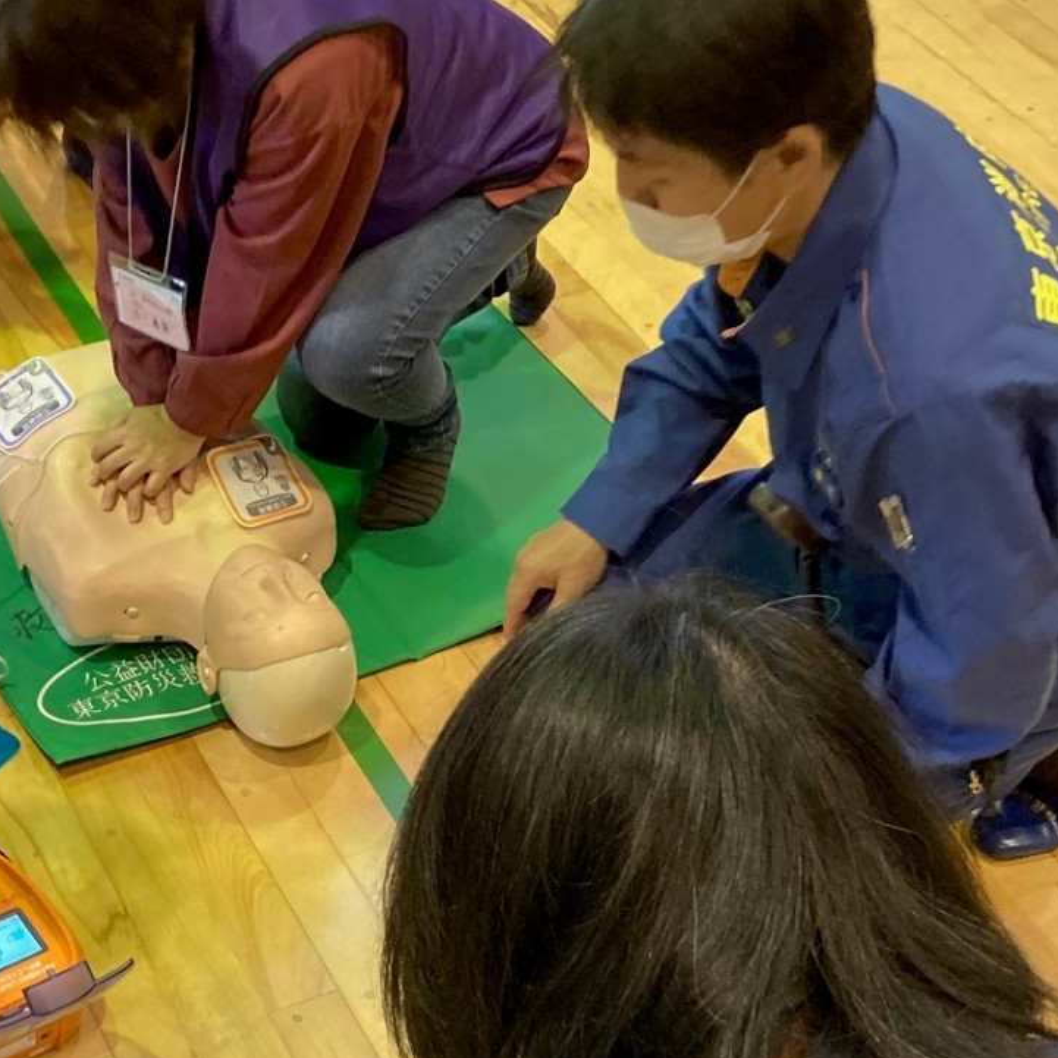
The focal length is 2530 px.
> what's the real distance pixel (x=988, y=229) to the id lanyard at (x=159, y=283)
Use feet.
2.9
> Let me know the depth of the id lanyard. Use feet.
8.6
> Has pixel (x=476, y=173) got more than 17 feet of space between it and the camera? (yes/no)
no
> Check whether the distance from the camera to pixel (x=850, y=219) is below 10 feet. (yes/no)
yes
